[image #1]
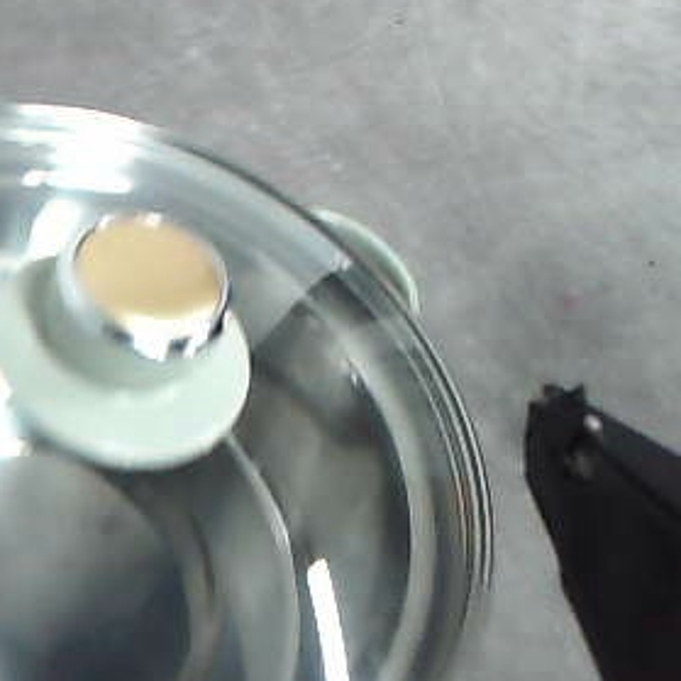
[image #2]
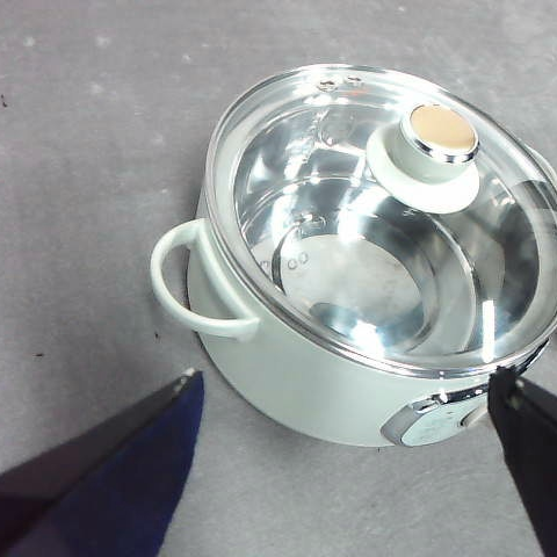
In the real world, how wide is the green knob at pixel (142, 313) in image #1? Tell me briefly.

Best guess: 5.7 centimetres.

